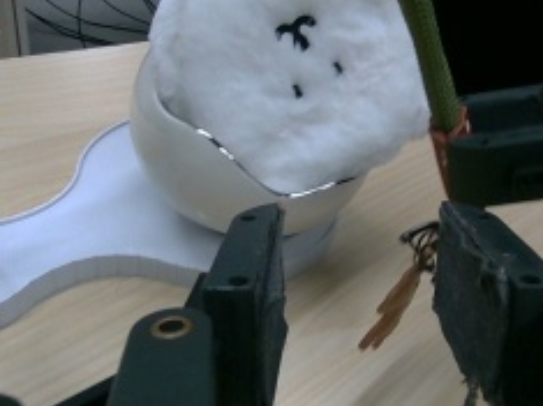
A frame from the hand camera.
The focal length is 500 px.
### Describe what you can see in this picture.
Two dark gripper jaws reach in over a light wooden surface. Beyond them is a fluffy object with small dark features, sitting in a smooth rounded holder beside a flat, curvy-edged piece. On the right there is a thick green cord-like item, and a small brown, frayed-looking thing is near one of the jaws.

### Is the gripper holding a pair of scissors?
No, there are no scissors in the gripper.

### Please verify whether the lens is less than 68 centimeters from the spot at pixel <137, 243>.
Yes.

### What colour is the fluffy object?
White

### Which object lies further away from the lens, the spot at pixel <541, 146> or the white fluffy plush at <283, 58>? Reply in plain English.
Between the spot at pixel <541, 146> and the white fluffy plush at <283, 58>, the one lying at greater depth is the white fluffy plush at <283, 58>.

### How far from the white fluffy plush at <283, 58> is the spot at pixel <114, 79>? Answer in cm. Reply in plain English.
Measured point to point, the spot at pixel <114, 79> and the white fluffy plush at <283, 58> are 23.6 centimeters apart.

